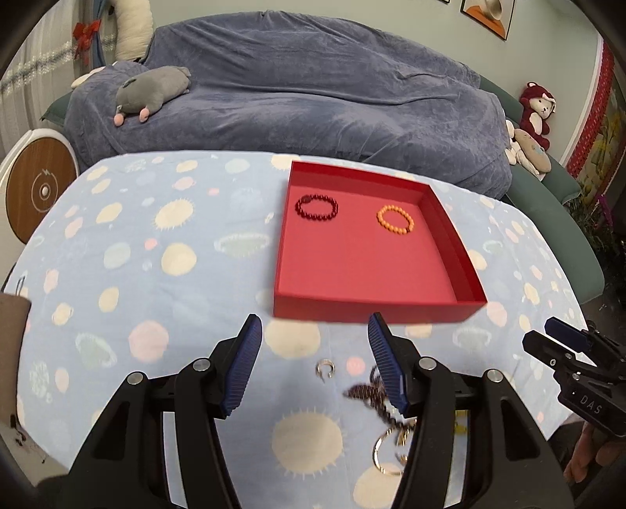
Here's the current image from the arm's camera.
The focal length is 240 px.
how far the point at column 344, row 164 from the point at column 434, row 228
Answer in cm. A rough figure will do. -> 23 cm
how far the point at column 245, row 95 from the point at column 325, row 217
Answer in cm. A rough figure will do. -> 96 cm
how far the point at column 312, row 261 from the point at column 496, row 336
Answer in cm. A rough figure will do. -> 28 cm
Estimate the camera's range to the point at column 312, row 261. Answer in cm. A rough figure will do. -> 29 cm
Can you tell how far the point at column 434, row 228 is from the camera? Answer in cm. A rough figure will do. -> 36 cm
